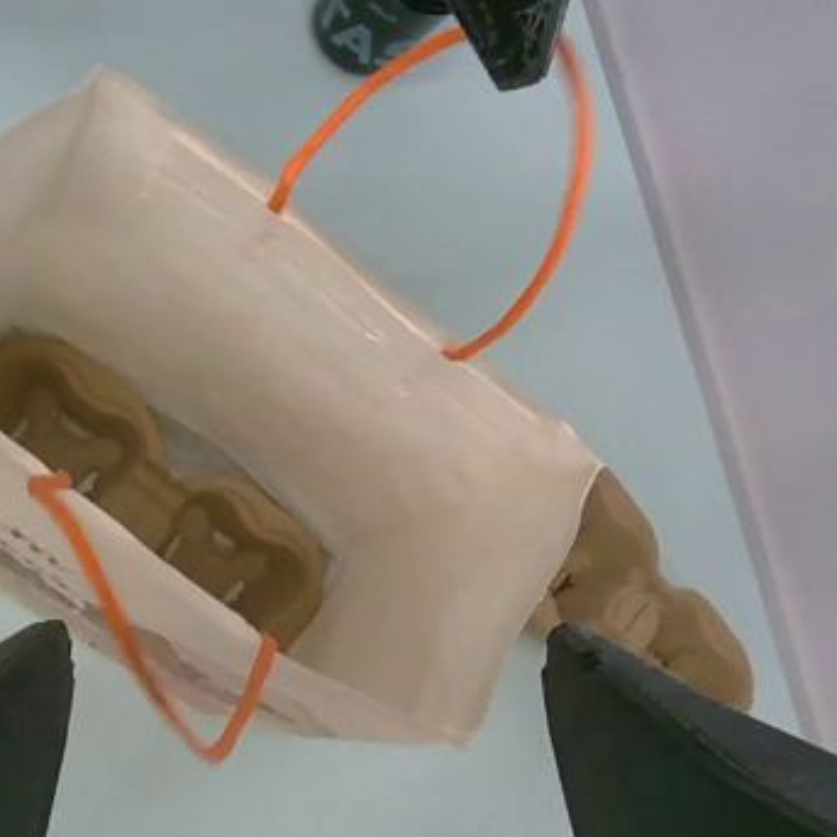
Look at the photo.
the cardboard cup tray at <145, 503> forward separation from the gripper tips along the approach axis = 232 mm
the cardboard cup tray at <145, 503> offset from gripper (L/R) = left: 84 mm
